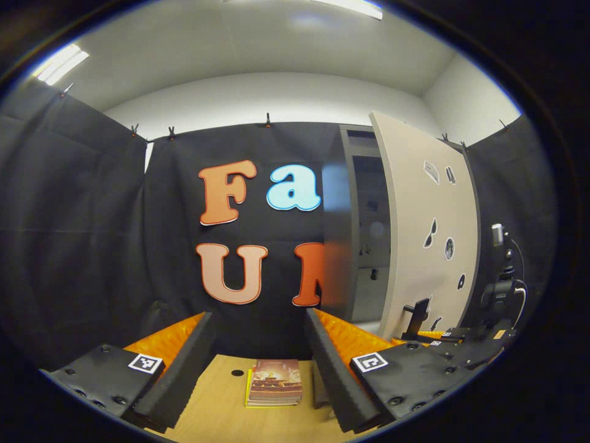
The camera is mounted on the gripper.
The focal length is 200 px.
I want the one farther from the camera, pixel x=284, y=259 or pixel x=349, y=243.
Pixel x=284, y=259.
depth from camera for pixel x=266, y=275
760mm.
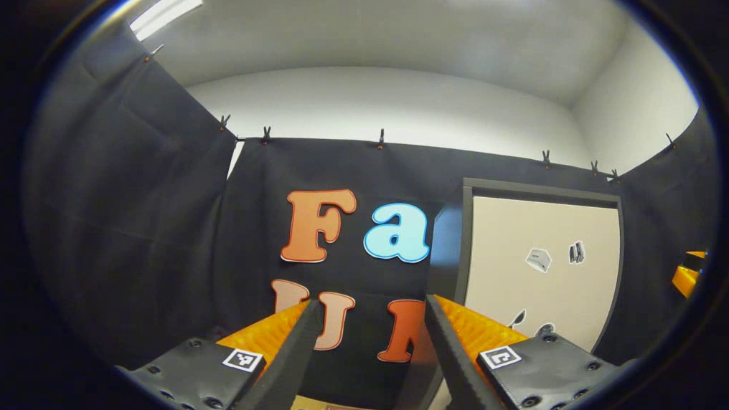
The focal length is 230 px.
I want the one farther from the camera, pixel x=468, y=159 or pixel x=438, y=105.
Pixel x=438, y=105.
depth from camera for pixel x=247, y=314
724mm.
